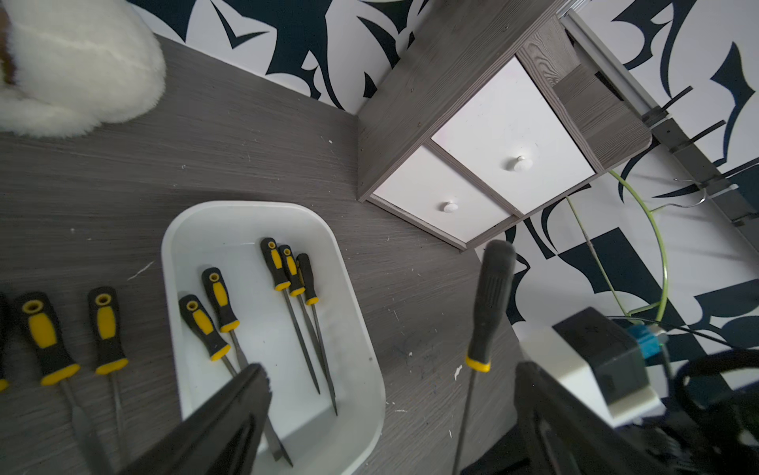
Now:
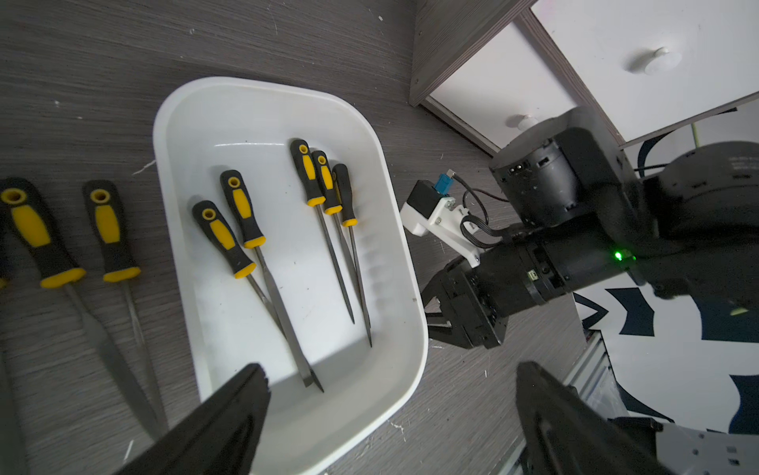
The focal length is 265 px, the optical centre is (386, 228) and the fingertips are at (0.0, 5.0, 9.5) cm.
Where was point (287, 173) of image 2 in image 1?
[258, 265]
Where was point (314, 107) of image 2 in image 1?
[281, 213]
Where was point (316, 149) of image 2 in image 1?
[281, 244]
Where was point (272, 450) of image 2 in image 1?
out of view
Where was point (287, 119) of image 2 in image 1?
[258, 224]
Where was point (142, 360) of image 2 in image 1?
[121, 449]
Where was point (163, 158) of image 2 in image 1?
[169, 264]
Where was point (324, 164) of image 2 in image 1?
[289, 254]
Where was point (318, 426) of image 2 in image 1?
out of view
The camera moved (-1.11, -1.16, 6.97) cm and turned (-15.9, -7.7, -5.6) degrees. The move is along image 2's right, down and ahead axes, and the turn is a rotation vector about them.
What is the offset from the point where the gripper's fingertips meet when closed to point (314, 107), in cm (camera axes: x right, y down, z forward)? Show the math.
Same point in image 1: (281, 213)
Lens distortion: small, but non-square pixels can throw off triangulation
Depth by eye ~ 23.0 cm
Right of the camera ~ -6.2 cm
Down from the camera ~ -9.9 cm
From the fingertips = (right, down, depth) - fingertips = (-6.2, -9.9, 23.0) - (0.0, 5.0, 9.5) = (-6.2, -14.9, 13.5) cm
Would the fingertips close on that exact spot? no
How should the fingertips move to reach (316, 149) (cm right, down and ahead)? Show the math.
Same point in image 1: (281, 244)
Lens distortion: small, but non-square pixels can throw off triangulation
Depth by eye ~ 27.1 cm
Right of the camera ~ -7.2 cm
Down from the camera ~ -7.6 cm
From the fingertips = (right, down, depth) - fingertips = (-7.2, -7.6, 27.1) - (0.0, 5.0, 9.5) = (-7.2, -12.6, 17.6) cm
Would the fingertips close on that exact spot? no
